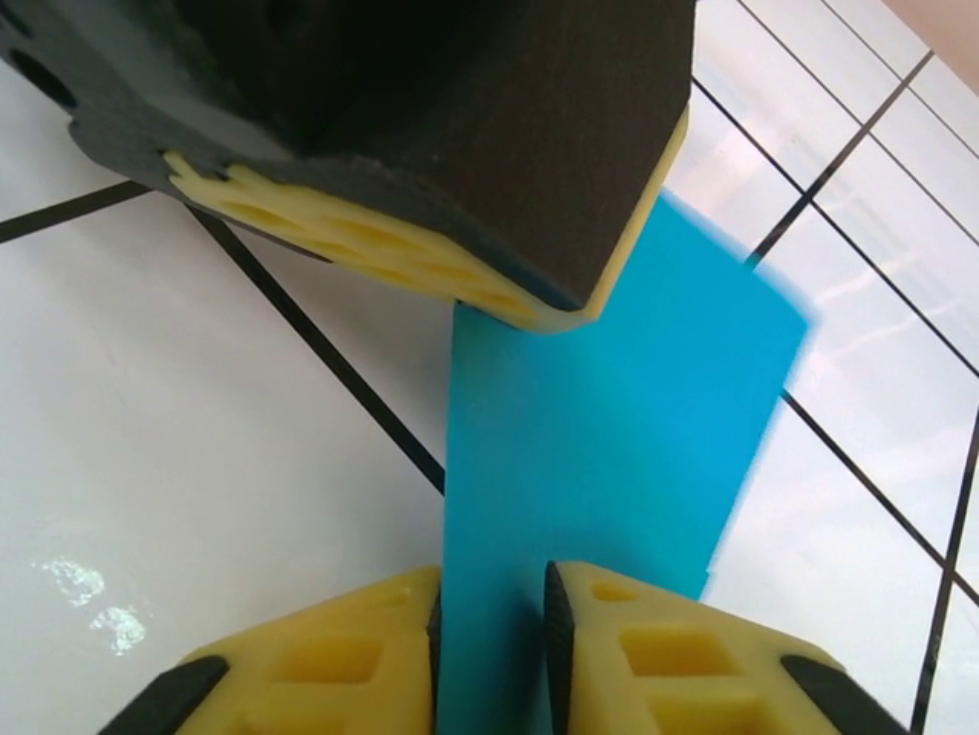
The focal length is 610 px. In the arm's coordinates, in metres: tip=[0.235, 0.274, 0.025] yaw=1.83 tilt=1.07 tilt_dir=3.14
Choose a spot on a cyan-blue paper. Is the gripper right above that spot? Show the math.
Cyan-blue paper: at (603, 440)
Spot straight below the gripper: (478, 608)
Gap right in the picture ≈ 0.031 m
Gap up in the picture ≈ 0.037 m
Picture right, in the arm's axes = (cos(yaw), sin(yaw)) = (cos(1.83), sin(1.83)) = (-0.256, 0.967)
Picture up, in the arm's axes = (-sin(yaw), cos(yaw)) = (-0.967, -0.256)
Move = gap right × picture right + gap up × picture up = 0.031 × (-0.256, 0.967) + 0.037 × (-0.967, -0.256) = (-0.044, 0.021) m
Target = tip + move = (0.235, 0.274) + (-0.044, 0.021) = (0.191, 0.295) m
Length of the move = √((-0.044)² + 0.021²) = 0.049 m
Lined up (within 0.02 m)? 0.049 ≥ 0.02, so no
